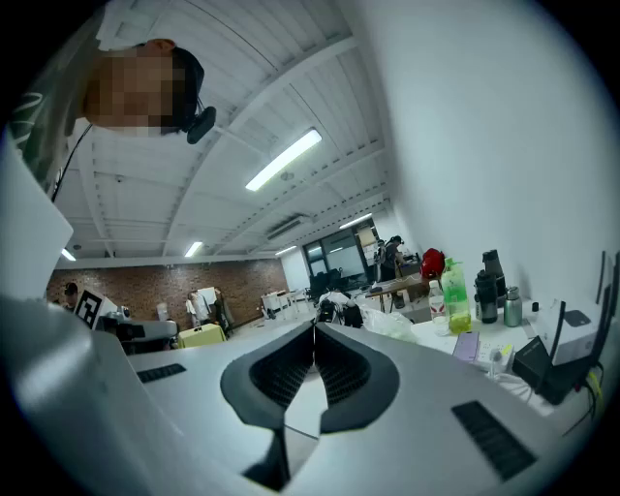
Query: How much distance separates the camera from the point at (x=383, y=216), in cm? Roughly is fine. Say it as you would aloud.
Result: Four hundred forty centimetres.
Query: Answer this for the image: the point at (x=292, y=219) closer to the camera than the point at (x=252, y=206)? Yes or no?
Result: No.
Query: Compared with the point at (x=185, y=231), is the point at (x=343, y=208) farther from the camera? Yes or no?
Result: Yes.
